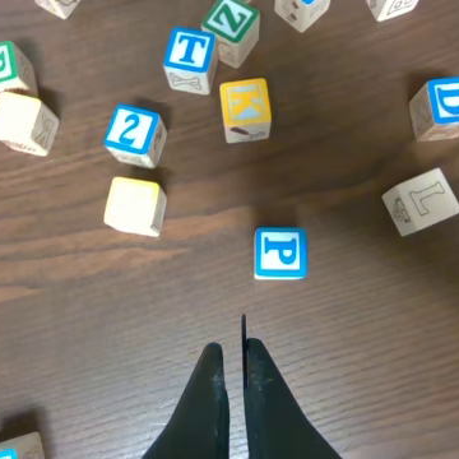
The width across the yellow cube at (x=244, y=94) works out to 2.9 cm.
